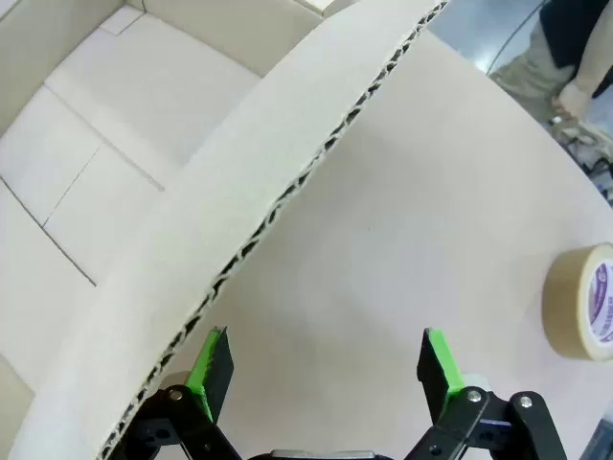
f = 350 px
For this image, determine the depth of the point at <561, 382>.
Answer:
26.7 centimeters.
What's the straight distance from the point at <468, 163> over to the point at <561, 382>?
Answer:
24.3 centimeters.
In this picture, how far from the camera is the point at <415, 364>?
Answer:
25.4 centimeters.
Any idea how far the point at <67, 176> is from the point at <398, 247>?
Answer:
28.4 centimeters.
